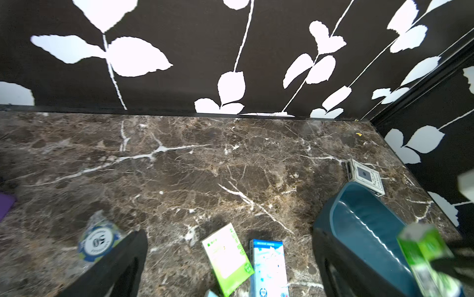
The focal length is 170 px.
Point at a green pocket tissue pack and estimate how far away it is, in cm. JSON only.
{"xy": [232, 268], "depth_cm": 23.5}
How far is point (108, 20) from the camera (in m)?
0.259
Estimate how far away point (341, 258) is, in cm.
7.4
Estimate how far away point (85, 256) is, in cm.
18.5
